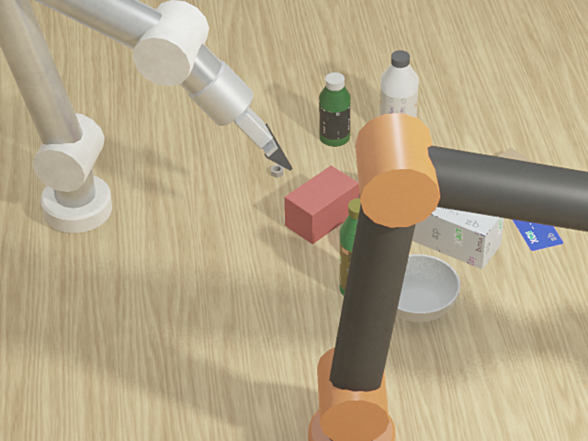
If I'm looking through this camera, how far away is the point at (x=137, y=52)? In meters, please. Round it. In this image, the depth of the point at (x=137, y=52) is roughly 2.1 m.
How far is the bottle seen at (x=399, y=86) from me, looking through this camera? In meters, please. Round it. As far as I can tell, the bottle seen at (x=399, y=86) is 2.5 m from the camera.
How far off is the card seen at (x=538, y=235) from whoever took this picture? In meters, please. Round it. The distance between the lens and the card seen at (x=538, y=235) is 2.4 m.
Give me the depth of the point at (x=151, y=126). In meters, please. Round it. The depth of the point at (x=151, y=126) is 2.6 m.
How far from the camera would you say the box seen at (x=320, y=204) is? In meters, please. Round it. Seen from the camera, the box seen at (x=320, y=204) lies at a depth of 2.4 m.
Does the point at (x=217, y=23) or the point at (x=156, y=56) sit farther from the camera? Of the two, the point at (x=217, y=23) and the point at (x=156, y=56), the farther is the point at (x=217, y=23).
